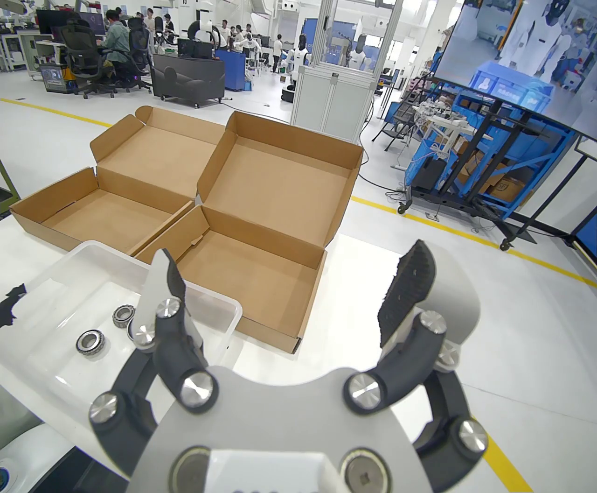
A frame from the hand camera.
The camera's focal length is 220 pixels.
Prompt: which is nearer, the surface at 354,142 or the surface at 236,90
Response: the surface at 354,142

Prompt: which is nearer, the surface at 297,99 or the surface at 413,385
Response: the surface at 413,385

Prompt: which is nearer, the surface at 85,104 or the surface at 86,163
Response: the surface at 86,163

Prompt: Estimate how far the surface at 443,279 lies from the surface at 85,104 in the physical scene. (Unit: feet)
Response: 13.3ft

